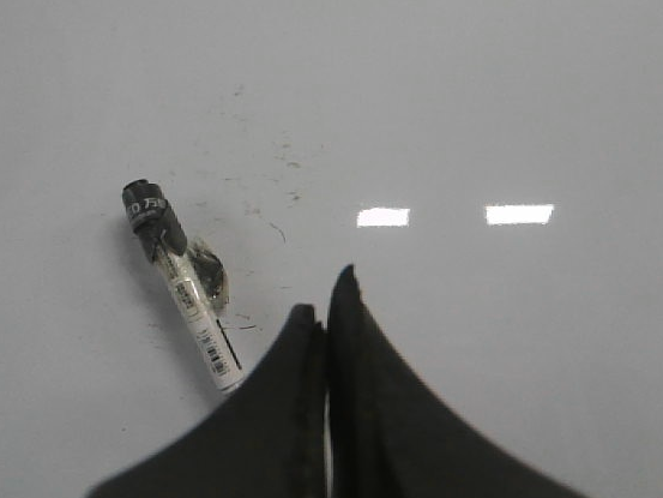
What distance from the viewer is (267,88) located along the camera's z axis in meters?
0.323

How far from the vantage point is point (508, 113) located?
12.87 inches

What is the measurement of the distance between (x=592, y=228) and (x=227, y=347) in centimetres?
20.9

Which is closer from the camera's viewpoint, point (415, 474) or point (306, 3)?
point (415, 474)

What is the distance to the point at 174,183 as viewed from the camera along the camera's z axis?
1.053 ft

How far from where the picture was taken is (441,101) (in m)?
0.326

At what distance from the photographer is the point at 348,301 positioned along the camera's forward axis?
108 mm

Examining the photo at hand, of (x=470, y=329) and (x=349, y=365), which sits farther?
(x=470, y=329)

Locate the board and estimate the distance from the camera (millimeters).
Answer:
(523, 83), 327 millimeters

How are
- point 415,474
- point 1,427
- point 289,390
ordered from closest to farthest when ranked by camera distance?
point 415,474
point 289,390
point 1,427

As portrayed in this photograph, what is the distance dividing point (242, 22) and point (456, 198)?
0.155 metres

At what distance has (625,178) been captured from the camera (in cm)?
32.8

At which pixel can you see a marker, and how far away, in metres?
(181, 280), 0.297 metres

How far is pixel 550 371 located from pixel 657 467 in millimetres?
75

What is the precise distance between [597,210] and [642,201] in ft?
0.083

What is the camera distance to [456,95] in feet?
1.070

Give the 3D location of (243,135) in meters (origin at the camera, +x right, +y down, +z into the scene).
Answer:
(-0.049, -0.063, 0.323)

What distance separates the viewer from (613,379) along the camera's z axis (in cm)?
32.6

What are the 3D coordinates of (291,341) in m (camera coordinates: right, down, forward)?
(-0.007, 0.016, 0.102)
